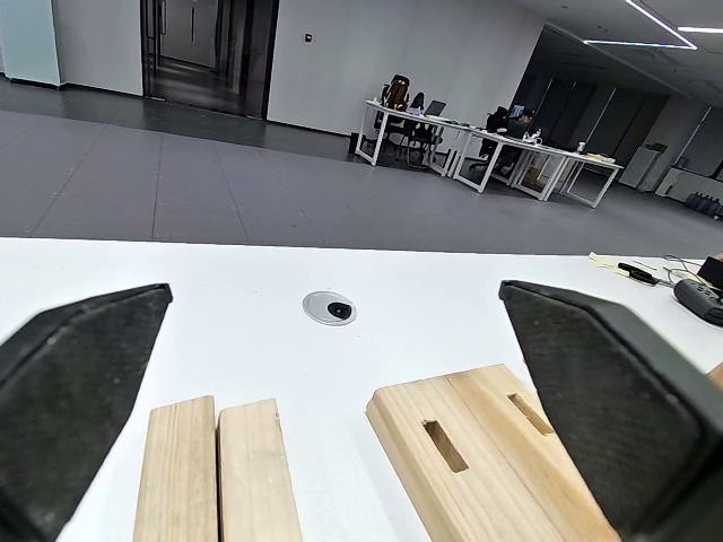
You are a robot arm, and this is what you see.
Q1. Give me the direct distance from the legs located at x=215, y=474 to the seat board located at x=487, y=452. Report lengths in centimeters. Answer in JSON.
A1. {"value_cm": 17.2}

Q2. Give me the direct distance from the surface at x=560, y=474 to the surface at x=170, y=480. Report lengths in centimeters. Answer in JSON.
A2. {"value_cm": 24.0}

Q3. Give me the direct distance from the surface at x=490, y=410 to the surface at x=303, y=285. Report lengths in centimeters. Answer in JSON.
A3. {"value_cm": 24.1}

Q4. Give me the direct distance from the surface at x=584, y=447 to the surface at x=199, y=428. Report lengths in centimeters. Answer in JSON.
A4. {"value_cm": 20.7}

